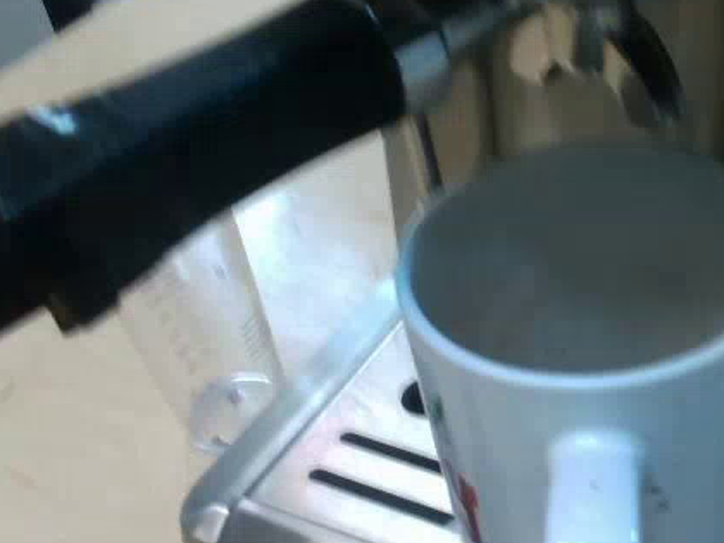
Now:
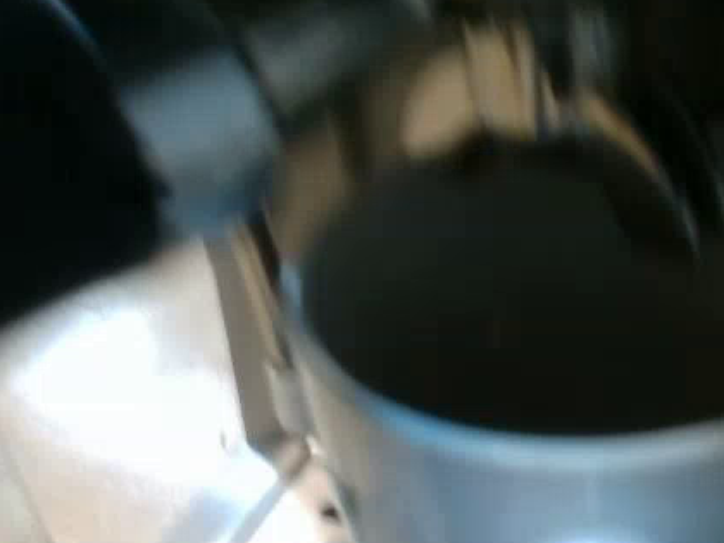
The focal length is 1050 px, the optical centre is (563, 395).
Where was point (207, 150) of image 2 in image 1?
[424, 76]
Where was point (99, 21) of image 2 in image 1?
[385, 21]
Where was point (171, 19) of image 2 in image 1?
[413, 19]
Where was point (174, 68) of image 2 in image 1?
[414, 40]
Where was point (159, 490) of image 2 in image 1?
[325, 306]
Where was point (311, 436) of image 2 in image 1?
hidden
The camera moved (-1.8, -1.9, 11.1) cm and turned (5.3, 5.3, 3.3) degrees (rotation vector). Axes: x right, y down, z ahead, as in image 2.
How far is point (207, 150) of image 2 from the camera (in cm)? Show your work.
Same point in image 1: (424, 76)
Lens distortion: small
With the camera's turn undone = (424, 76) rotated by (-5.3, -5.3, -3.3) degrees = (313, 186)
Shift in x = 313 − 207 = 106 px
Pixels from centre = 313 − 563 = -250 px
Depth = (focal length × move right − pixels from centre × move ahead) ÷ shift = (1050 × (-1.8) − (-250) × 11.1) ÷ 106 = (-1890 − (-2775)) ÷ 106 = 885 ÷ 106 = 8.3 cm
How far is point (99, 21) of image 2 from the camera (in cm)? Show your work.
Same point in image 1: (385, 21)
Lens distortion: small
With the camera's turn undone = (385, 21) rotated by (-5.3, -5.3, -3.3) degrees = (271, 134)
Shift in x = 271 − 99 = 172 px
Pixels from centre = 271 − 563 = -292 px
Depth = (focal length × move right − pixels from centre × move ahead) ÷ shift = (1050 × (-1.8) − (-292) × 11.1) ÷ 172 = (-1890 − (-3241.2)) ÷ 172 = 1351.2 ÷ 172 = 7.9 cm
